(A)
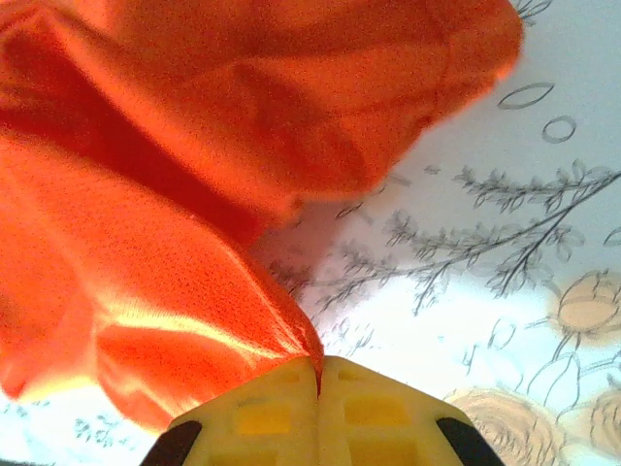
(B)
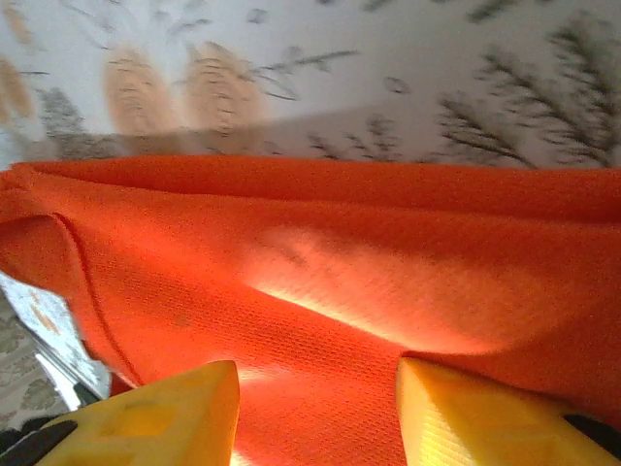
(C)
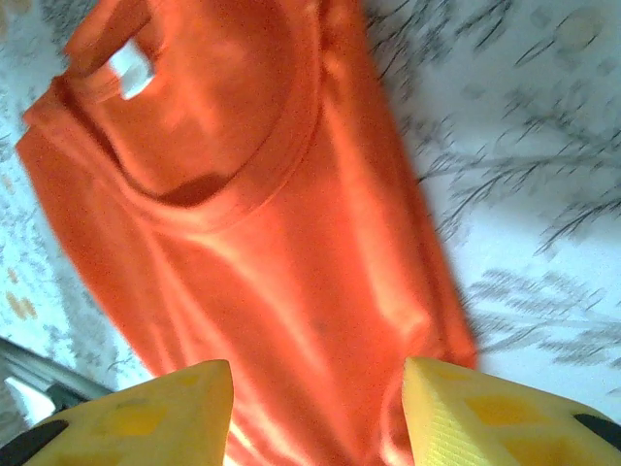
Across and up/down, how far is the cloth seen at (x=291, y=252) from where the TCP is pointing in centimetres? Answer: Adjust 0.9 cm to the left and 0.2 cm up.
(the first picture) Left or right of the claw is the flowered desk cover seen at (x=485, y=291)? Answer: That's right.
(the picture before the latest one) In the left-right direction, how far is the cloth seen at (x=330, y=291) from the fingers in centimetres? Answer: 0.3 cm to the right.
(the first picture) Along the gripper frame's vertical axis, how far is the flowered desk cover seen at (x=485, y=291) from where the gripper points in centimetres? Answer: Jog 0.9 cm up.
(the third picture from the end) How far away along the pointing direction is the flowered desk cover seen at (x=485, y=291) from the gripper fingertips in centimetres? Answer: About 2.3 cm.
